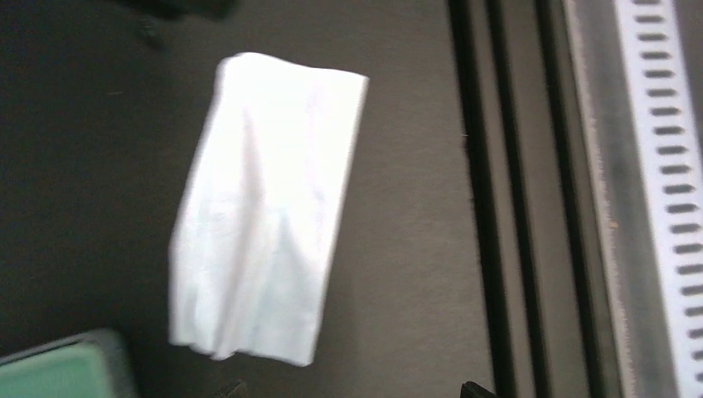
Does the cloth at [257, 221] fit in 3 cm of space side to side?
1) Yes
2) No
2
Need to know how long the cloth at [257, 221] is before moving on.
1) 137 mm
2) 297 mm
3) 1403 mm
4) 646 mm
1
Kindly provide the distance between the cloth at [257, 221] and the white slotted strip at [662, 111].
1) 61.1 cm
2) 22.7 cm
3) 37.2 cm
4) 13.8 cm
2
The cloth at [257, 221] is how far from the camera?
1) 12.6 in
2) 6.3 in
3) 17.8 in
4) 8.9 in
2
